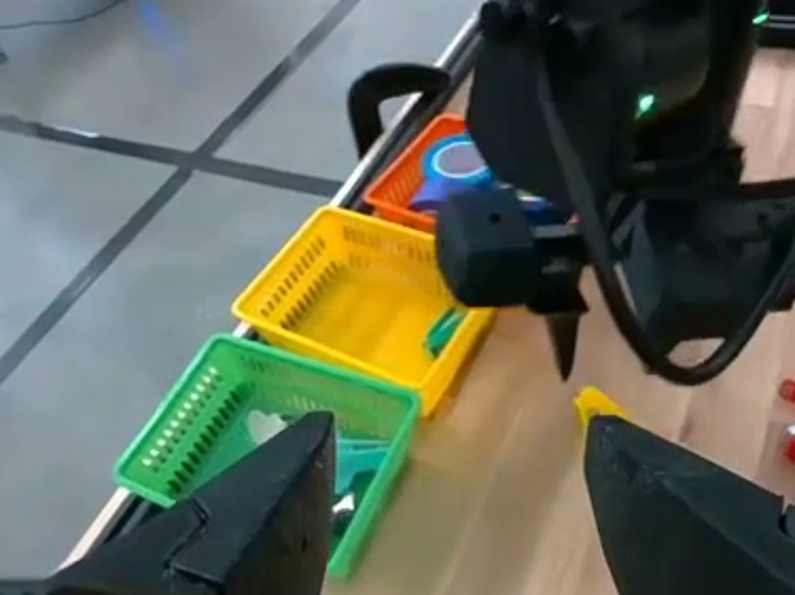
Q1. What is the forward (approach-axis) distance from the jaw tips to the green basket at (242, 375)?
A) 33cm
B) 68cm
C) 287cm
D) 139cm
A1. A) 33cm

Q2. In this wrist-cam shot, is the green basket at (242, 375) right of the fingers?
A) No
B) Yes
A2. A) No

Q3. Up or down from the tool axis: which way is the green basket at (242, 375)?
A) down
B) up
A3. A) down

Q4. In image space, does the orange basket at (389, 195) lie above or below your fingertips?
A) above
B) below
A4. A) above

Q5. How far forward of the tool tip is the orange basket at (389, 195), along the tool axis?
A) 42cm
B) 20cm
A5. A) 42cm

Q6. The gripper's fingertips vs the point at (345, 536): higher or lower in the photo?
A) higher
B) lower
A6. A) higher

